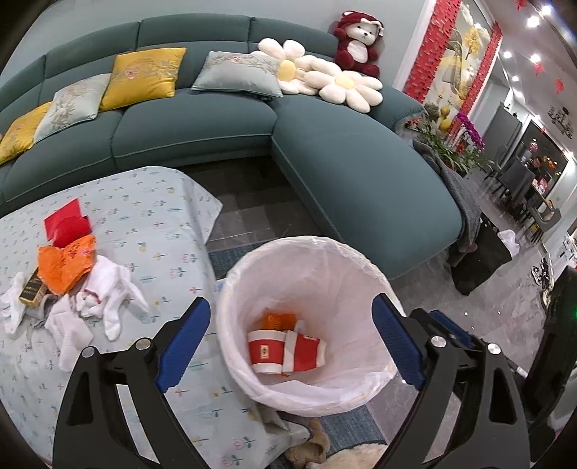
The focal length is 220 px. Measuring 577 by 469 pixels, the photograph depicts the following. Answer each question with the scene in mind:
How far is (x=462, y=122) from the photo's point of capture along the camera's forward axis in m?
1.355

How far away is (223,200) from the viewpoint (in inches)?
39.21

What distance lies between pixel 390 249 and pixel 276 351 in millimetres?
357

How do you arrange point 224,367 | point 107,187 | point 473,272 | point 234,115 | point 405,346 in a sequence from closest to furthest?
point 405,346, point 224,367, point 107,187, point 234,115, point 473,272

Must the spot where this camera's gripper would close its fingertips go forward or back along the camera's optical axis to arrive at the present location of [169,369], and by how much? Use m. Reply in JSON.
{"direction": "back", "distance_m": 0.066}

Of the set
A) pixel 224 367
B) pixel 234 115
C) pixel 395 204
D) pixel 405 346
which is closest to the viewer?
pixel 405 346

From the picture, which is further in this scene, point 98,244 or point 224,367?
point 98,244

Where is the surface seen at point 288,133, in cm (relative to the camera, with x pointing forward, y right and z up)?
(79.7, -0.2, 38.9)

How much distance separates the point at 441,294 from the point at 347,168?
854 millimetres

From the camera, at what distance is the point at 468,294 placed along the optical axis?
94.4 centimetres

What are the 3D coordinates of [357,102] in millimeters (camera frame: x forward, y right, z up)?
(1089, 398, 768)

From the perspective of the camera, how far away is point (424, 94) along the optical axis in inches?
54.32

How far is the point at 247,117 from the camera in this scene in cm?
81.0

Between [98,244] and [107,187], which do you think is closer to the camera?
[98,244]

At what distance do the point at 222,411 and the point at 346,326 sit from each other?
0.905 feet

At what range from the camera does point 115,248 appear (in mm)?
267

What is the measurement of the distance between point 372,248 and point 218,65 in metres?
1.058

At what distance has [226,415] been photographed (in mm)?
174

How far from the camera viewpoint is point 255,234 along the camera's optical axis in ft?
3.006

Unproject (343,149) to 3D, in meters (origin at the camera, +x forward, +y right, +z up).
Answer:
(0.701, 0.183, 0.287)

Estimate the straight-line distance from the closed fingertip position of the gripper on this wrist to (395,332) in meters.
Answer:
0.068

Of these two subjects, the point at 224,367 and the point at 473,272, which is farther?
the point at 473,272

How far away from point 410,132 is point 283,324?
6.381 feet

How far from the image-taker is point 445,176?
2.486 ft

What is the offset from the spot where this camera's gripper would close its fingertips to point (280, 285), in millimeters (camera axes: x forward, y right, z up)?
(261, -15, -57)

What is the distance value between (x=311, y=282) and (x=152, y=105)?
0.941 metres

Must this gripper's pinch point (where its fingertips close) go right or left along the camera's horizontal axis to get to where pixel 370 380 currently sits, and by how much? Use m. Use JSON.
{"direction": "right", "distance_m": 0.099}
